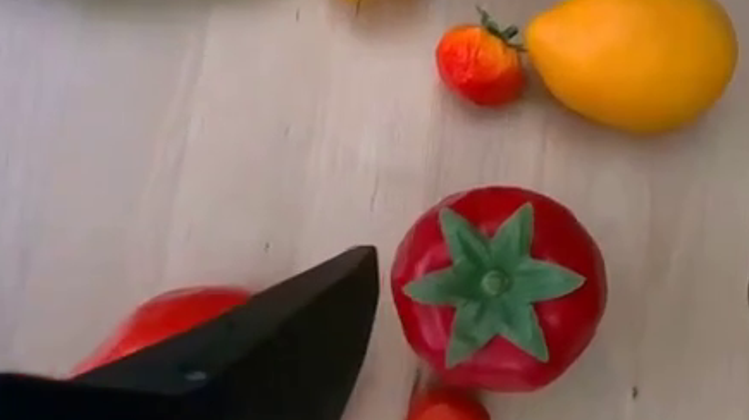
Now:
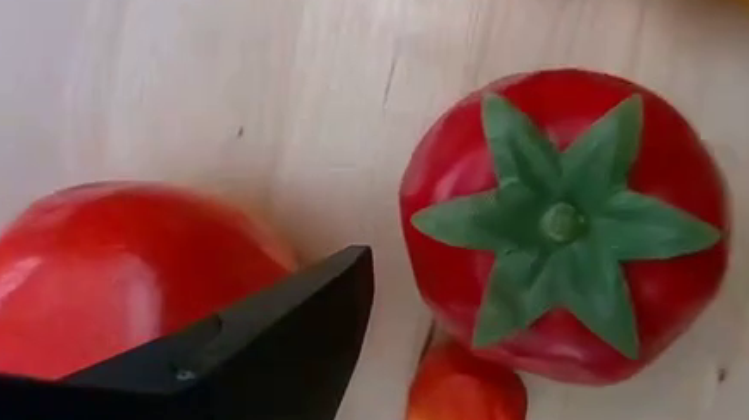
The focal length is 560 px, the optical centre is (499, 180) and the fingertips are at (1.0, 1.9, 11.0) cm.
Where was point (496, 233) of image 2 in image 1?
[454, 293]
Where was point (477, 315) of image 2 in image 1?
[447, 348]
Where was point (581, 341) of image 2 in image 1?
[515, 357]
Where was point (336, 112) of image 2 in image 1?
[336, 227]
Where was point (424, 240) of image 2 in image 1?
[410, 302]
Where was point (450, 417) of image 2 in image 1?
out of view
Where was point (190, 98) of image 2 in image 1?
[228, 226]
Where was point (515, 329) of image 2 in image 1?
[472, 354]
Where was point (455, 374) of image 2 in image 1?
[435, 405]
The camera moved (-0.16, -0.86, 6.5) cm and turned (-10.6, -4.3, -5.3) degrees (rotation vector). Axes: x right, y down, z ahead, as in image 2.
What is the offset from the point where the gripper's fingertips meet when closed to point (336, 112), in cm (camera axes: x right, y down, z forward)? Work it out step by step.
In image 1: (336, 227)
Lens distortion: small
With the camera's turn undone = (336, 227) rotated by (10.6, 4.3, 5.3) degrees = (381, 110)
Parallax in x = 381 − 336 = 45 px
Pixels from centre = 381 − 499 = -118 px
Depth = (focal length × move right − pixels from centre × move ahead) ÷ parallax = (560 × (-0.16) − (-118) × 6.5) ÷ 45 = (-89.6 − (-767)) ÷ 45 = 677.4 ÷ 45 = 15.1 cm
Right of the camera = (x − centre x) × depth ÷ focal length = (336 − 499) × 15.1 ÷ 560 = -4.4 cm
Down from the camera = (y − centre y) × depth ÷ focal length = (112 − 180) × 15.1 ÷ 560 = -1.8 cm
Offset = (right, down, depth) − fingertips = (-4.4, -1.8, 15.1) − (1.0, 1.9, 11.0) = (-5.4, -3.7, 4.1) cm
Between the fingers? no
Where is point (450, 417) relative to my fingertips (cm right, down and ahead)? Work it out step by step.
In image 1: out of view, so can't triangulate
Depth ≈ 13.3 cm
Right of the camera = (x − centre x) × depth ÷ focal length = (450 − 499) × 13.3 ÷ 560 = -1.2 cm
Down from the camera = (y − centre y) × depth ÷ focal length = (417 − 180) × 13.3 ÷ 560 = 5.6 cm
Offset = (right, down, depth) − fingertips = (-1.2, 5.6, 13.3) − (1.0, 1.9, 11.0) = (-2.2, 3.7, 2.3) cm
Between the fingers? no
